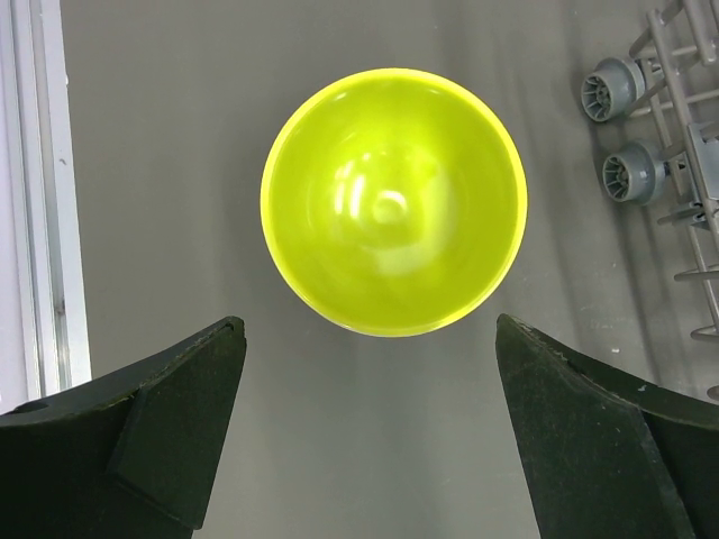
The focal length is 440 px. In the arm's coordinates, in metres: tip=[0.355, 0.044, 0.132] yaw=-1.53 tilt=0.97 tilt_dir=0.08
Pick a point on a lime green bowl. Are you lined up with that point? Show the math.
Lime green bowl: at (393, 199)
Where the gripper would land if it went straight down: (376, 323)
Offset right in the image: about 0.009 m
Offset up in the image: about 0.064 m
Image right, in the arm's axes = (cos(yaw), sin(yaw)) = (cos(-1.53), sin(-1.53)) = (0.041, -0.999)
Image up, in the arm's axes = (-sin(yaw), cos(yaw)) = (0.999, 0.041)
Move = offset right * image right + offset up * image up = 0.009 * (0.041, -0.999) + 0.064 * (0.999, 0.041) = (0.064, -0.006) m
Target = tip + move = (0.355, 0.044) + (0.064, -0.006) = (0.419, 0.038) m
Length of the move = sqrt(0.064^2 + (-0.006)^2) = 0.064 m
Lined up (within 0.02 m)? 0.064 >= 0.02, so no
